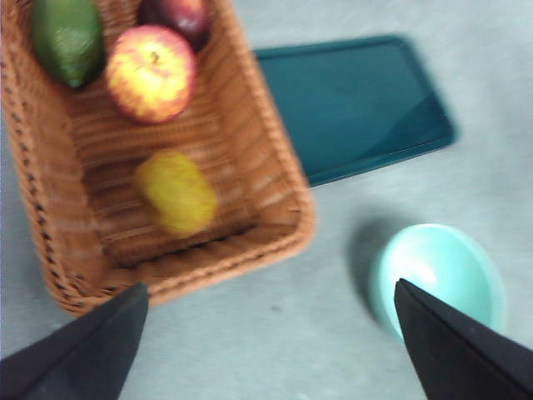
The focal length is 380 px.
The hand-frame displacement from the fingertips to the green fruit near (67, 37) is 15.7 centimeters left, 8.6 centimeters up and 20.9 centimeters forward.
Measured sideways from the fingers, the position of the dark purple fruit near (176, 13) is 8.0 centimeters left.
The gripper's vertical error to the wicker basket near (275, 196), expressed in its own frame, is 3.9 centimeters down.
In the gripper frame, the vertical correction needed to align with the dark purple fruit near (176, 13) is 10.5 centimeters up.
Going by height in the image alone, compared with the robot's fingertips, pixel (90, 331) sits lower.
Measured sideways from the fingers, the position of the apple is 9.2 centimeters left.
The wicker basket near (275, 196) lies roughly 20.5 centimeters from the fingertips.
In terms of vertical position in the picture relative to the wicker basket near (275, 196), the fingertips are further down.
